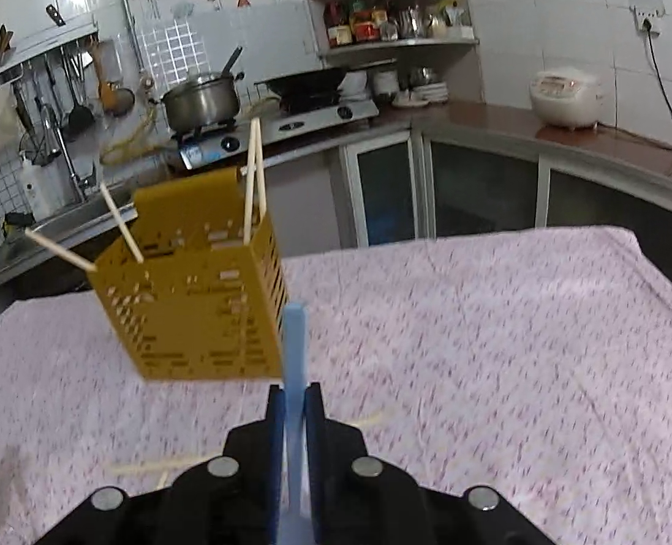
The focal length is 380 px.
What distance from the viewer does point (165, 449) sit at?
0.837 feet

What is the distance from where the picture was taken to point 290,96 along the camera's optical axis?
1257 mm

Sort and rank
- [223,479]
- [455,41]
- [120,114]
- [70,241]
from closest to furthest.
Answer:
[223,479] → [70,241] → [120,114] → [455,41]

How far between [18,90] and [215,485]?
1.561 meters

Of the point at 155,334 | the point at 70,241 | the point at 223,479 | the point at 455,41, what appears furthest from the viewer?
the point at 455,41

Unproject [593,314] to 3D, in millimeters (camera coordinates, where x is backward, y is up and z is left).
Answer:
(-320, -38, -266)

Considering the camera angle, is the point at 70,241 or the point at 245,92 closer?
the point at 70,241

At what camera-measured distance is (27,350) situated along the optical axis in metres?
0.385

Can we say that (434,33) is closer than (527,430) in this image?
No

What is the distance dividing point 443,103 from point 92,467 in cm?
183.2

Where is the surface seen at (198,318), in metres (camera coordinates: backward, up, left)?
(-0.286, -0.036, 0.109)

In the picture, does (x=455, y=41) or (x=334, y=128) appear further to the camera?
(x=455, y=41)

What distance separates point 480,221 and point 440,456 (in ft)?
3.887

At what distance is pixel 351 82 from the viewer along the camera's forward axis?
62.15 inches

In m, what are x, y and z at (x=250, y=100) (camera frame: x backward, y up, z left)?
(-1.487, 0.753, 0.352)

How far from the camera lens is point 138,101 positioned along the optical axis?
1217 millimetres

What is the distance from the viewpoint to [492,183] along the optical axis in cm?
116.0

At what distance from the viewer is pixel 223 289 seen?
0.272m

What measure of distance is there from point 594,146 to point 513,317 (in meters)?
0.848

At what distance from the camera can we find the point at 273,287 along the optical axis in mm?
306

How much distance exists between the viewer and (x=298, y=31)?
1.498 m

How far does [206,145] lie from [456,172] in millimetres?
845

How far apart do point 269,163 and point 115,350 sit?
78.5cm
